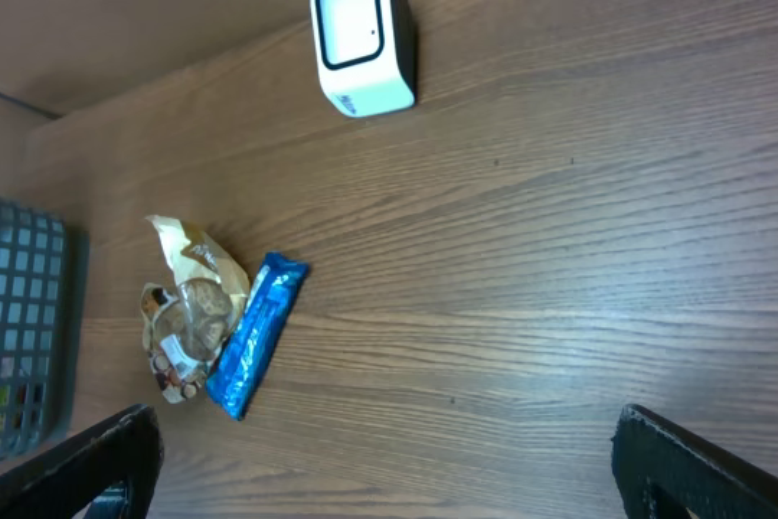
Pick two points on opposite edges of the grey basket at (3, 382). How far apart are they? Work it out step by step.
Actual span ≈ 34.7 cm
Edges: (7, 202), (7, 457)
Apparent span = 457 − 202 = 255 px
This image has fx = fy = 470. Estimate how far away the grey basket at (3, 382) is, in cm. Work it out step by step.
Depth = focal length × actual span ÷ apparent span = 470 × 34.7 ÷ 255 = 64.0 cm
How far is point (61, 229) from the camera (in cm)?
70.9
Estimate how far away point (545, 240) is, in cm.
40.0
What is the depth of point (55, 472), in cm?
6.7
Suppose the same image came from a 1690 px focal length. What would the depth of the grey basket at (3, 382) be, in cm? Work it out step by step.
Depth = focal length × actual span ÷ apparent span = 1690 × 34.7 ÷ 255 = 230.0 cm
